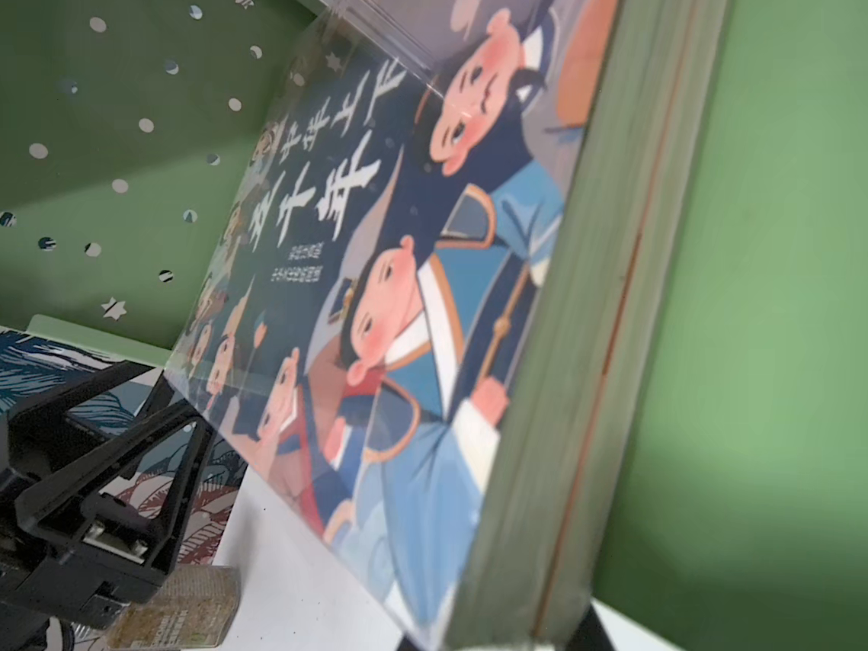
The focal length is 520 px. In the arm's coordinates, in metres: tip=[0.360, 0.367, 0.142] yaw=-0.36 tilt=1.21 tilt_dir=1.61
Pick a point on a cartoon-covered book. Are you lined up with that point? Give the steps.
Cartoon-covered book: pixel (406, 304)
Going straight down, the gripper lands at: (496, 604)
Gap right in the picture ≈ 0.008 m (measured in the arm's xy plane; from this camera angle, the point appears left of the landing spot)
Gap up in the picture ≈ 0.045 m
Picture right, in the arm's axes = (cos(yaw), sin(yaw)) = (cos(-0.36), sin(-0.36)) = (0.936, -0.352)
Picture up, in the arm's axes = (-sin(yaw), cos(yaw)) = (0.352, 0.936)
Move = gap right · picture right + gap up · picture up = 0.008 · (0.936, -0.352) + 0.045 · (0.352, 0.936) = (0.023, 0.039) m
Goal = tip + move = (0.360, 0.367) + (0.023, 0.039) = (0.383, 0.406) m
Distance to move = √(0.023² + 0.039²) = 0.045 m
Lined up (within 0.02 m)? 0.045 ≥ 0.02, so no
